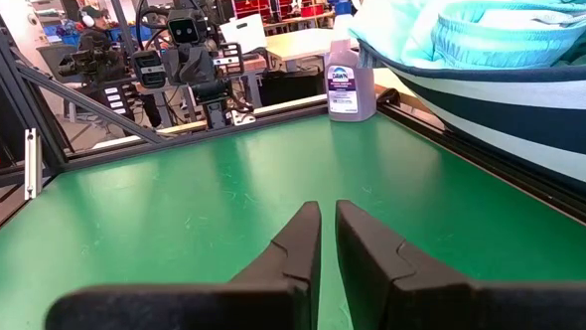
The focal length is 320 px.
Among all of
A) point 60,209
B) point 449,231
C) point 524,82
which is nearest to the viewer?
point 524,82

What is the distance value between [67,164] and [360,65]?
67.9 cm

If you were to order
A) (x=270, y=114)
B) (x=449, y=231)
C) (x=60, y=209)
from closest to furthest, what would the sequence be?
(x=449, y=231), (x=60, y=209), (x=270, y=114)

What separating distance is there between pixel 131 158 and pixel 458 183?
0.68 meters

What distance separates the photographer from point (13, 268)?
42.9 centimetres

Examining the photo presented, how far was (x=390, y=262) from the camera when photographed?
0.07m

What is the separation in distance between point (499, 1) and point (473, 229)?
227mm

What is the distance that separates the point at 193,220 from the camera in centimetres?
46.2

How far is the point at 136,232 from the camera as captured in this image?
459 mm

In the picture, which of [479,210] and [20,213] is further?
[20,213]

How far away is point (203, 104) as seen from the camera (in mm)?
731

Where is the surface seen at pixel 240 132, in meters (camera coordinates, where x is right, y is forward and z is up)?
(-0.126, 0.778, 0.078)

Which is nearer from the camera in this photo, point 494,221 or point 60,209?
point 494,221

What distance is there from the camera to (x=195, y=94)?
0.71 meters

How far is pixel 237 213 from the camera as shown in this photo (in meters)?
0.46

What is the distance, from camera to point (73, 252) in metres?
0.44

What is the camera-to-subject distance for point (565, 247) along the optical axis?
0.993 ft

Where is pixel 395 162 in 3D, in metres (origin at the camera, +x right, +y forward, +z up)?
(0.164, 0.511, 0.004)

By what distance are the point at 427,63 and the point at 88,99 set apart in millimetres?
675

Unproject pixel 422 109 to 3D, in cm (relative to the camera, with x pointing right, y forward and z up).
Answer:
(27.6, 68.3, 11.8)

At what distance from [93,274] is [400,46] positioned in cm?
48.3

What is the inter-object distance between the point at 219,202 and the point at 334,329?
0.938 feet
